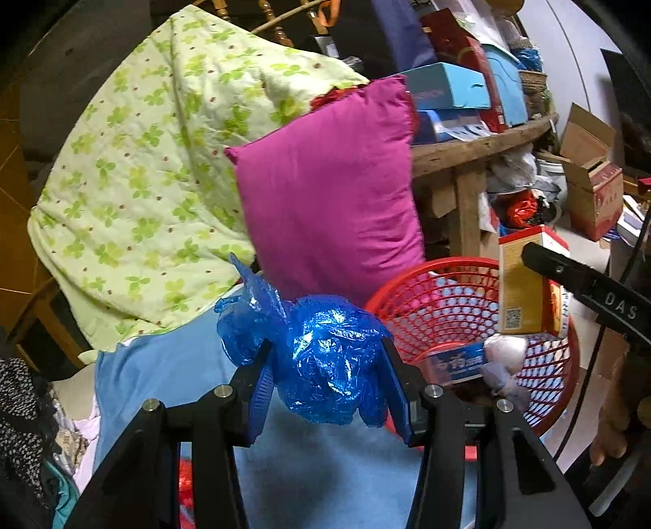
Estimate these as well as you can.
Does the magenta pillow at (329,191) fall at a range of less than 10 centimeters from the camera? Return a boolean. false
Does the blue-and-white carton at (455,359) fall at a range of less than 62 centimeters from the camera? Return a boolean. true
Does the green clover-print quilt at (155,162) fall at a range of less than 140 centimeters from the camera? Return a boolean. true
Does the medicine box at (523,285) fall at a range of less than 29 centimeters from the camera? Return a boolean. true
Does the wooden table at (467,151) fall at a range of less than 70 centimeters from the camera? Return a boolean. true
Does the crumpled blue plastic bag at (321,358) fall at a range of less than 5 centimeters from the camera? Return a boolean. false
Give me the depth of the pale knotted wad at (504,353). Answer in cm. From the look of it, the pale knotted wad at (504,353) is 23.2 centimeters from the camera.
